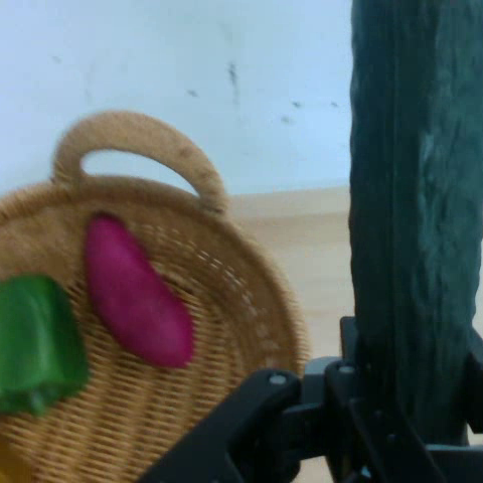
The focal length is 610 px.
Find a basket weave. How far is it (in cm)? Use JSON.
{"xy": [102, 435], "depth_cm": 40.1}
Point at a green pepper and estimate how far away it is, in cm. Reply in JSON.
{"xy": [35, 361], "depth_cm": 34.8}
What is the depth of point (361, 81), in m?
0.132
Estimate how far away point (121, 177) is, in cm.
37.2
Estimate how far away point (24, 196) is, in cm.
36.9
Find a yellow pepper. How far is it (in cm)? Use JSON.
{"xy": [4, 467], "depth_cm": 36.2}
